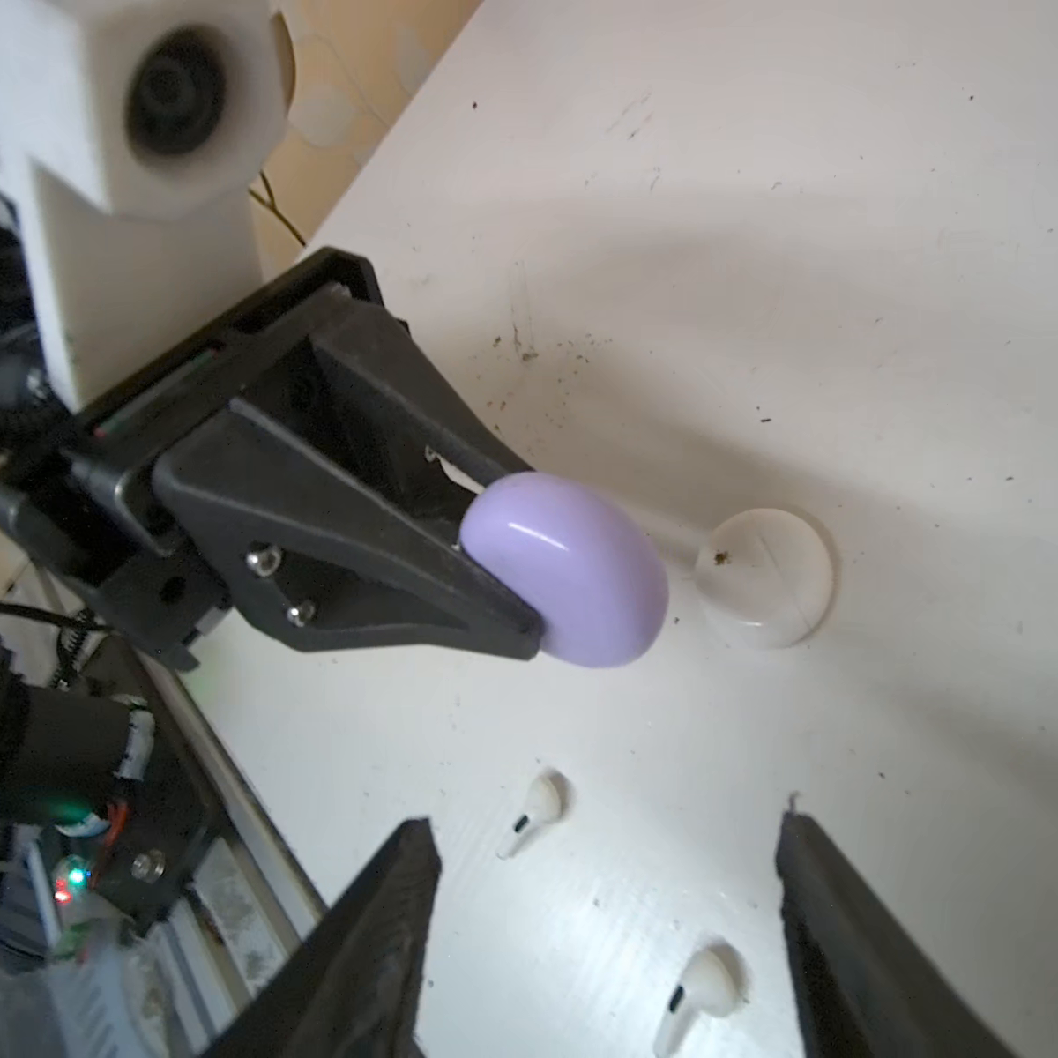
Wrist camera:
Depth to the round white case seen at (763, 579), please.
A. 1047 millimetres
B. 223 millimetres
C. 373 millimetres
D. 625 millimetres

B

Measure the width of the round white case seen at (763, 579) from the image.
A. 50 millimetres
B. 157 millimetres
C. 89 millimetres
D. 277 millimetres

A

